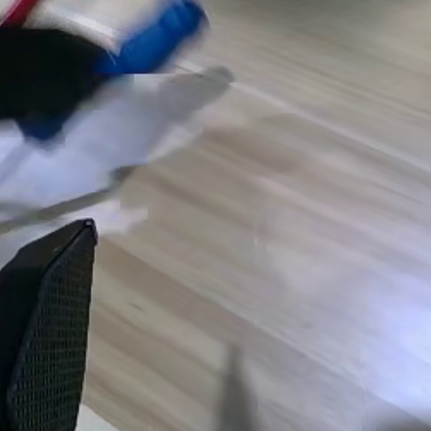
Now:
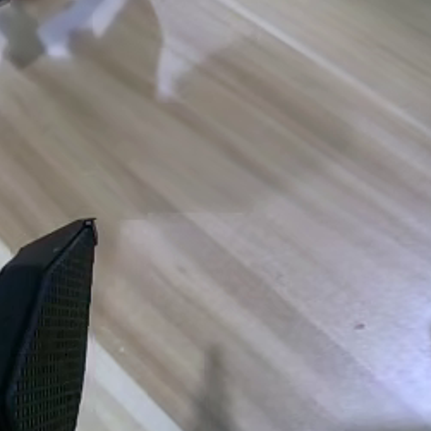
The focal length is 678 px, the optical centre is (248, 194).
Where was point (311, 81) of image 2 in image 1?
[229, 105]
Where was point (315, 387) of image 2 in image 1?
[285, 394]
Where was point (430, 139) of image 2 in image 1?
[348, 139]
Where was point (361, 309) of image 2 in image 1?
[314, 312]
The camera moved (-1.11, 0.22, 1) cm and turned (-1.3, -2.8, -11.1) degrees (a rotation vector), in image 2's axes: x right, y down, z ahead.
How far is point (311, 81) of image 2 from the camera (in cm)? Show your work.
Same point in image 1: (229, 105)
Lens distortion: small
Corrected for the turn = (229, 105) rotated by (1.3, 2.8, 11.1) degrees = (281, 91)
Disparity in x = 281 - 311 = -30 px
Pixels from centre = 281 - 248 = 33 px
Depth = (focal length * move right - pixels from centre * move ahead) / disparity = (678 * (-1.11) - 33 * 1) / (-30) = (-752.58 - 33) / (-30) = -785.58 / (-30) = 26.2 cm
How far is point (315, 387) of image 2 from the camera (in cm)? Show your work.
Same point in image 1: (285, 394)
Lens distortion: small
Corrected for the turn = (285, 394) rotated by (1.3, 2.8, 11.1) degrees = (280, 384)
Disparity in x = 280 - 315 = -35 px
Pixels from centre = 280 - 248 = 32 px
Depth = (focal length * move right - pixels from centre * move ahead) / disparity = (678 * (-1.11) - 32 * 1) / (-35) = (-752.58 - 32) / (-35) = -784.58 / (-35) = 22.4 cm
